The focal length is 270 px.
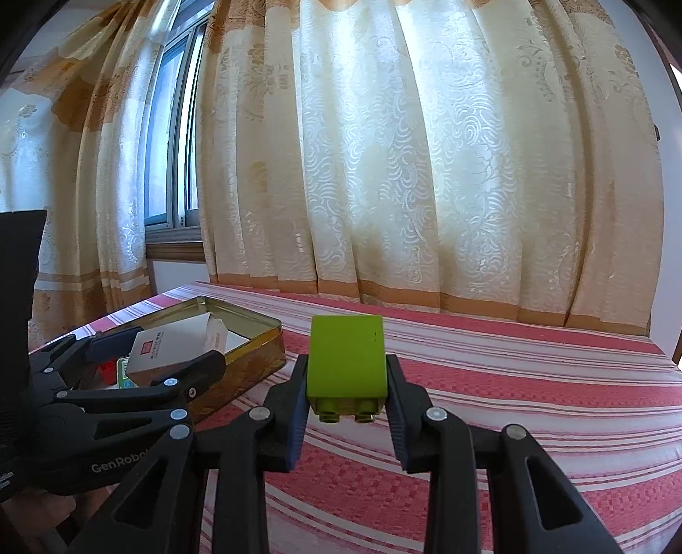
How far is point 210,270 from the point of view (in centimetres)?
67.2

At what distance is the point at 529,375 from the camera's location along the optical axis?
259 millimetres

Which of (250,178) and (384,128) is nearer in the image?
(384,128)

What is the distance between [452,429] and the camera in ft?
0.211

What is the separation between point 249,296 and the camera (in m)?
0.566

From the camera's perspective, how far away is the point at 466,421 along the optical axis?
20.6 centimetres

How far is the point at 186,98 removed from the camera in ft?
2.473

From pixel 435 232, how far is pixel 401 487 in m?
0.385

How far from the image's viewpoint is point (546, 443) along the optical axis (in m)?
0.154

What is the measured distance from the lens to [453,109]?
1.202 feet

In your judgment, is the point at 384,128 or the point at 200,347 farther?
the point at 384,128

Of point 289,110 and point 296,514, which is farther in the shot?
point 289,110

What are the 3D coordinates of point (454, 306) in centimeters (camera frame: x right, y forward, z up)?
(20.9, 46.4, -5.3)

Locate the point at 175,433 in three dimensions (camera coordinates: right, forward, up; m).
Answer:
(-0.050, 0.059, -0.046)

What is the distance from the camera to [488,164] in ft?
1.184

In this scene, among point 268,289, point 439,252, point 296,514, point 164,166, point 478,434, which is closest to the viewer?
point 478,434

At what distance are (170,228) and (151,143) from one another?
0.413 m

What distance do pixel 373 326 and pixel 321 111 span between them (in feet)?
1.507

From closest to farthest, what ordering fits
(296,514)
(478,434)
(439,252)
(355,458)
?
(478,434)
(296,514)
(355,458)
(439,252)

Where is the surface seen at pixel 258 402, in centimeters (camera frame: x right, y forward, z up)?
(-8.4, 24.2, -12.6)

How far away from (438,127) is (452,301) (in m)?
0.317

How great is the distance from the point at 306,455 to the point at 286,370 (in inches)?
5.19

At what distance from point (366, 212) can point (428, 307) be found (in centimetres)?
21.0
